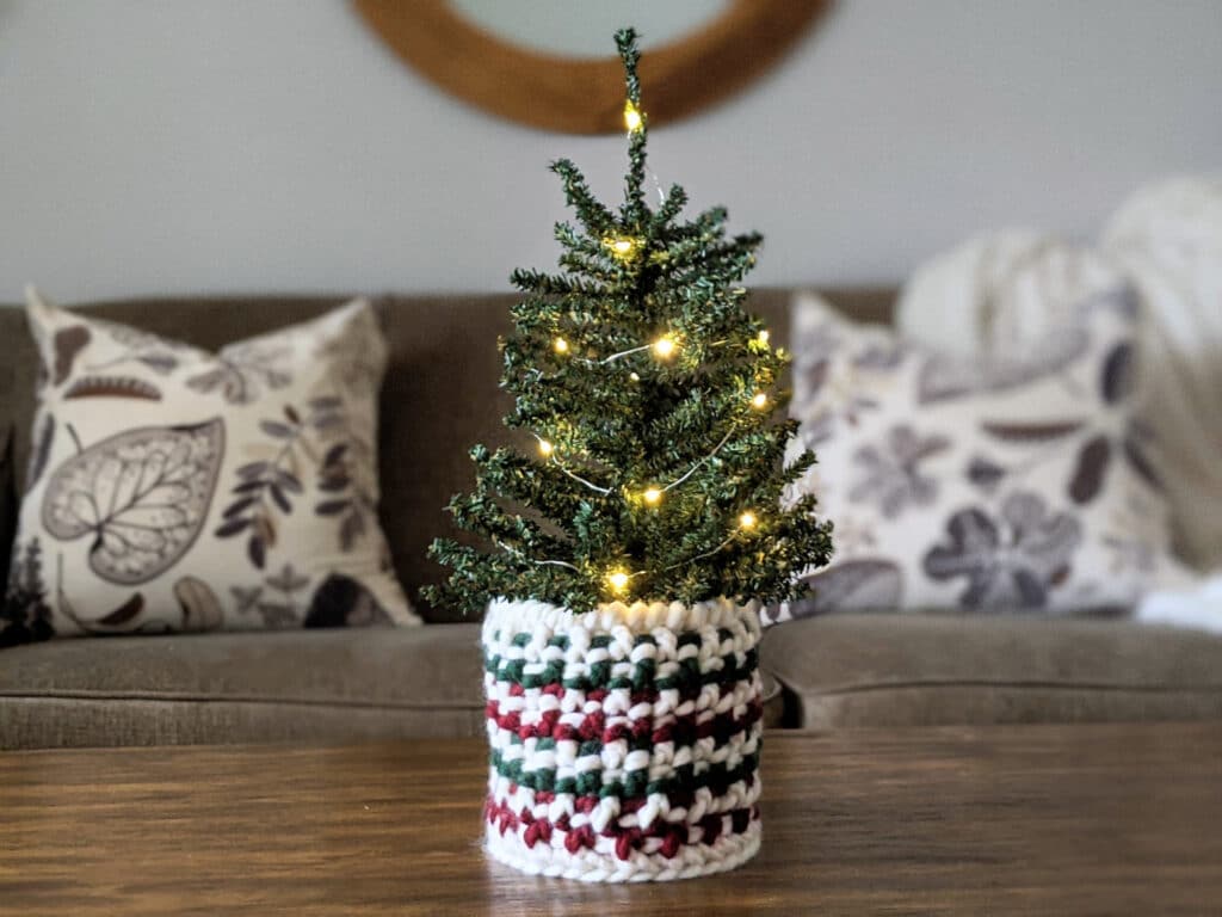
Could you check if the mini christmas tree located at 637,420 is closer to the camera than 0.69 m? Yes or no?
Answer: No.
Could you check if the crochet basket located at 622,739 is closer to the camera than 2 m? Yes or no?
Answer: Yes.
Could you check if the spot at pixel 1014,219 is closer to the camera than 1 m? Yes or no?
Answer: No.
